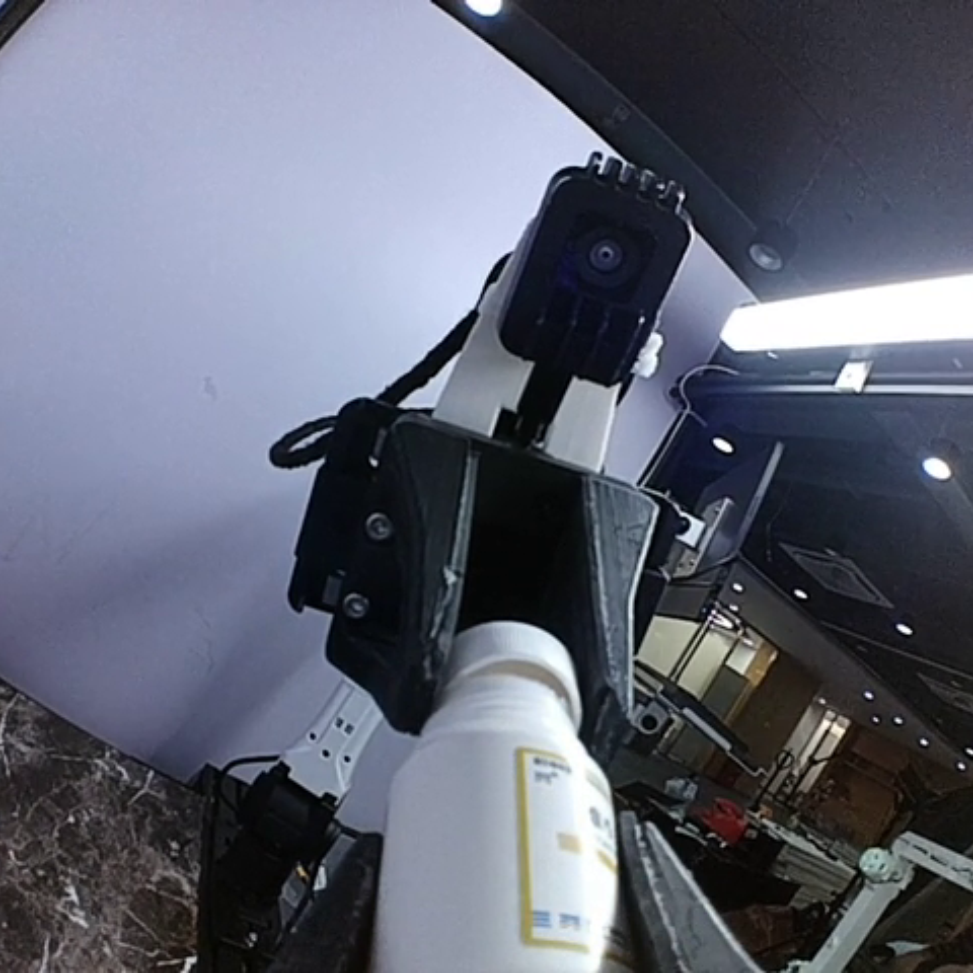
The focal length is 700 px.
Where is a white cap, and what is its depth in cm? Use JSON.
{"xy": [497, 643], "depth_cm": 11.3}
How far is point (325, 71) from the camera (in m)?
0.701
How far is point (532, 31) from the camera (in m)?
2.278
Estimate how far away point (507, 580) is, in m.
0.186
